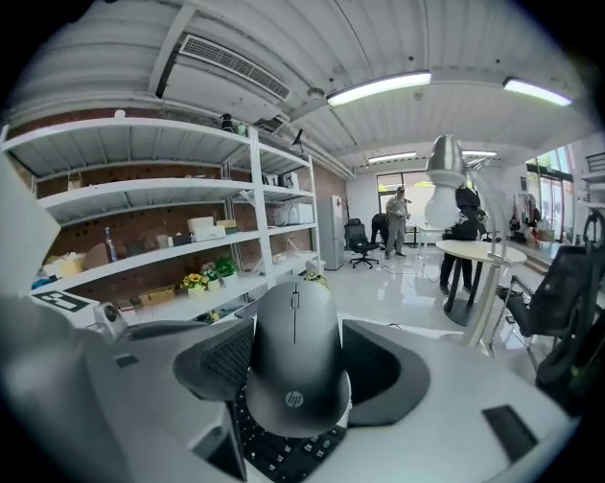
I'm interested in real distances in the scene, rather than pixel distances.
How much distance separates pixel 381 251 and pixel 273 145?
3.72 meters

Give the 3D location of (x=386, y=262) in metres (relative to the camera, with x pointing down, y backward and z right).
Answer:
(0.451, -3.028, 1.918)

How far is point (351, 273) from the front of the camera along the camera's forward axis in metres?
2.69

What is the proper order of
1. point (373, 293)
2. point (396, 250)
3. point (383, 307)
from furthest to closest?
point (396, 250), point (373, 293), point (383, 307)

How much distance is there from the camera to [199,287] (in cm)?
95.9

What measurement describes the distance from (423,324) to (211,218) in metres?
2.39

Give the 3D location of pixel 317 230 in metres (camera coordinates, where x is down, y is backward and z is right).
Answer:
(-0.158, -2.081, 0.220)

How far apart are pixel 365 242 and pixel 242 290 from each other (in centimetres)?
290.0

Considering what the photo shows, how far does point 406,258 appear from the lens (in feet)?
10.13

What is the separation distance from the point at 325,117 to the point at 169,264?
3.23 metres

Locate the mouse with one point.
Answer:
(293, 366)

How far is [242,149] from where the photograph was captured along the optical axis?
48.04 inches

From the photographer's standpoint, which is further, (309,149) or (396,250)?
(396,250)

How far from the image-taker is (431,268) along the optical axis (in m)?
2.31

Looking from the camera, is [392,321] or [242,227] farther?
[242,227]

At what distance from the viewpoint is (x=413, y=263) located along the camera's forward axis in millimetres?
2758

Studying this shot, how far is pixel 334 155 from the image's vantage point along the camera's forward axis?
12.127 feet

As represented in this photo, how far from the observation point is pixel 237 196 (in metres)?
1.56
